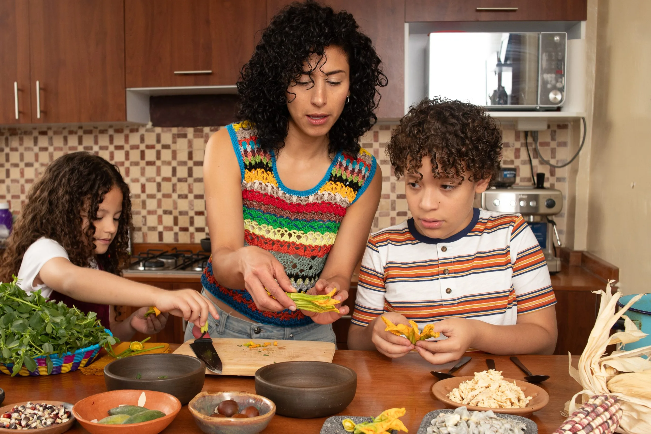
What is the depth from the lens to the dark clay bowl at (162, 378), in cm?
102.4
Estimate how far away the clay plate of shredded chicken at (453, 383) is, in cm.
98.7
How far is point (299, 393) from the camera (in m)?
0.951
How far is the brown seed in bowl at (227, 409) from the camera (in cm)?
89.1
